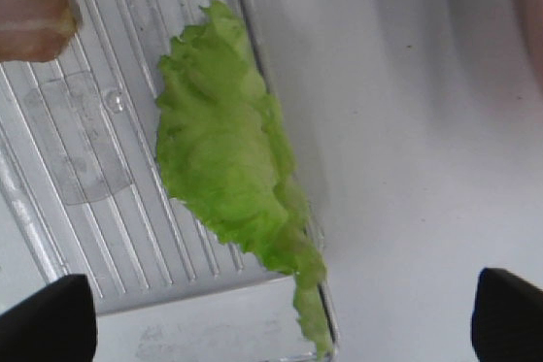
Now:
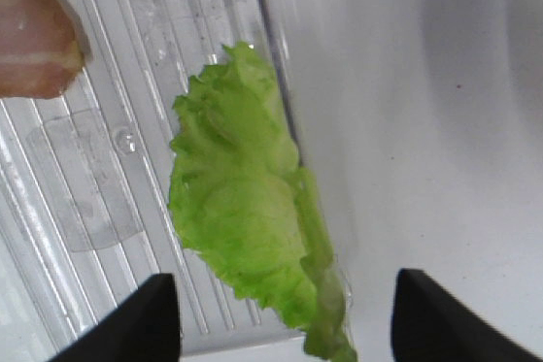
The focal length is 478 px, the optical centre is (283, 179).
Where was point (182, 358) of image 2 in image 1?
[172, 303]
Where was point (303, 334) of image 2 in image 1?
[281, 276]
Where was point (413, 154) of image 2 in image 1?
[372, 108]
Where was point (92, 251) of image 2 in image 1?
[86, 204]
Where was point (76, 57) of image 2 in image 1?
[69, 24]
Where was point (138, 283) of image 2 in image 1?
[129, 234]
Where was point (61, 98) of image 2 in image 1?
[55, 61]
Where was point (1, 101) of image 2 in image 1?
[0, 65]
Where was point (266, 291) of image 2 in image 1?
[247, 236]
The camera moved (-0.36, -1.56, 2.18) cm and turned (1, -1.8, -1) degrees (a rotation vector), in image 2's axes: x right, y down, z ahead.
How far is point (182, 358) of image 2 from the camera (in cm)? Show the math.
Match in image 1: (172, 303)
Lens distortion: small
Without the rotation = (172, 303) rotated by (-1, 1.8, 1) degrees = (185, 309)
Parallax in y = 309 - 358 = -49 px
Pixels from centre = 309 - 179 = 130 px
Depth = (focal length · move down - pixels from centre · move ahead) / parallax = (478 · (-1.56) - 130 · 2.18) / (-49) = (-745.68 - 283.4) / (-49) = -1029.08 / (-49) = 21.0 cm
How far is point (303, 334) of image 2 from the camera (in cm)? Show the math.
Match in image 1: (281, 276)
Lens distortion: small
Without the rotation = (281, 276) rotated by (-1, 1.8, 1) degrees = (294, 285)
Parallax in y = 285 - 334 = -49 px
Pixels from centre = 285 - 179 = 106 px
Depth = (focal length · move down - pixels from centre · move ahead) / parallax = (478 · (-1.56) - 106 · 2.18) / (-49) = (-745.68 - 231.08) / (-49) = -976.76 / (-49) = 19.9 cm
